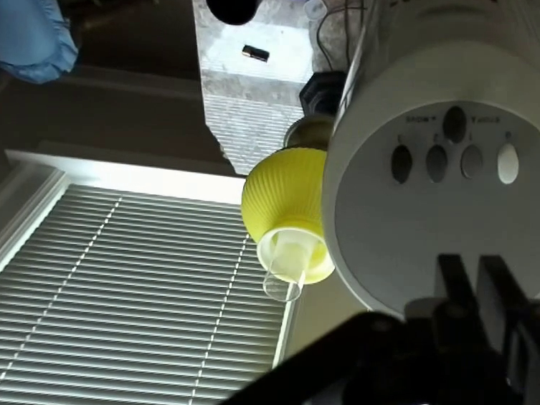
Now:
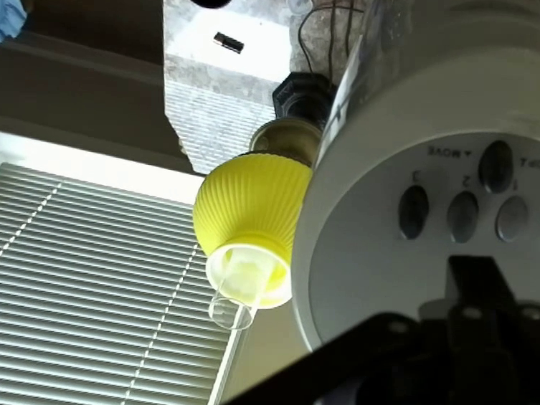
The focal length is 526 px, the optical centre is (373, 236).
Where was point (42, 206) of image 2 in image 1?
[108, 218]
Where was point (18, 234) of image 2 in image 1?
[91, 245]
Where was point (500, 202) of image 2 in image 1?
[461, 150]
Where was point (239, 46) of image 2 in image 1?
[265, 55]
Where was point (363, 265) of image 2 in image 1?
[372, 207]
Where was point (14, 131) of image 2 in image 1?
[77, 155]
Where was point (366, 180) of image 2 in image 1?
[366, 145]
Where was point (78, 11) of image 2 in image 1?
[118, 40]
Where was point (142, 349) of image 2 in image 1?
[208, 334]
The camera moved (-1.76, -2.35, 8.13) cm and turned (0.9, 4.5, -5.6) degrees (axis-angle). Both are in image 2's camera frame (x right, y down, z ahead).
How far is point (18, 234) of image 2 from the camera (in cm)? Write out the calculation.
Same point in image 1: (91, 245)
Lens distortion: small
Without the rotation = (91, 245) rotated by (-0.9, -4.5, 5.6) degrees = (36, 223)
Disparity in x = 36 − 18 = 18 px
Pixels from centre = 36 − 373 = -337 px
Depth = (focal length × move right − pixels from centre × move ahead) ÷ disparity = (526 × (-1.76) − (-337) × 8.13) ÷ 18 = (-925.76 − (-2739.81)) ÷ 18 = 1814.05 ÷ 18 = 100.8 cm
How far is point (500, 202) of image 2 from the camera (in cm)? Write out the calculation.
Same point in image 1: (461, 150)
Lens distortion: small
Without the rotation = (461, 150) rotated by (-0.9, -4.5, 5.6) degrees = (426, 166)
Disparity in x = 426 − 500 = -74 px
Pixels from centre = 426 − 373 = 53 px
Depth = (focal length × move right − pixels from centre × move ahead) ÷ disparity = (526 × (-1.76) − 53 × 8.13) ÷ (-74) = (-925.76 − 430.89) ÷ (-74) = -1356.65 ÷ (-74) = 18.3 cm
